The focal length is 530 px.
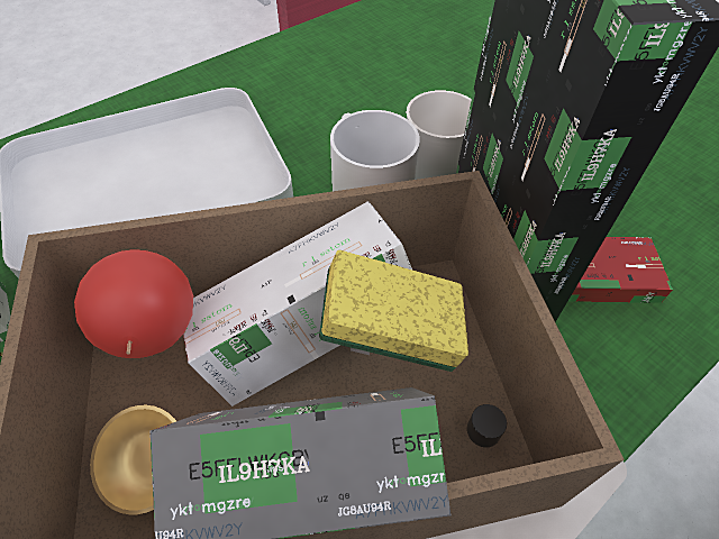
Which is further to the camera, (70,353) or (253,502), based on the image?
(70,353)

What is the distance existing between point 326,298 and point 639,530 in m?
1.228

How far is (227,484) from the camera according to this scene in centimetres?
29.3

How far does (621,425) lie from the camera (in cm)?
45.6

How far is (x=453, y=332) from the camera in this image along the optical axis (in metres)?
0.376

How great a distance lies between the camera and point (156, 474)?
29.3 centimetres

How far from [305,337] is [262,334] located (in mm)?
37

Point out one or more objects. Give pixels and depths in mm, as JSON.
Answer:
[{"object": "cylinder", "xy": [487, 426], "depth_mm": 427}, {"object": "tray", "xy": [138, 167], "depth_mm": 640}, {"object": "box", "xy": [300, 467], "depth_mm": 295}, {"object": "cup", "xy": [440, 121], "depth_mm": 613}]

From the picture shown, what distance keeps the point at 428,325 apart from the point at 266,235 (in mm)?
176

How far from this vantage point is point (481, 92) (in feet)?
1.561

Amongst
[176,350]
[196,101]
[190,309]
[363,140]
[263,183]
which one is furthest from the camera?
[196,101]

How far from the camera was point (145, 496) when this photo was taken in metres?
0.408

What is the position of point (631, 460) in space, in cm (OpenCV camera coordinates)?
(68.2, 47.9, 131.7)

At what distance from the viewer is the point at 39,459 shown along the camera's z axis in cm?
36.6

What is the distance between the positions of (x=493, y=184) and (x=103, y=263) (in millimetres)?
322

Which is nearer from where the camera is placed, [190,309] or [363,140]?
[190,309]

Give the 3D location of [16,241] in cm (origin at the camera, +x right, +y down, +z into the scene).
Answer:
(-37.0, -3.0, 56.7)

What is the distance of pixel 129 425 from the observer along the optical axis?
424 mm
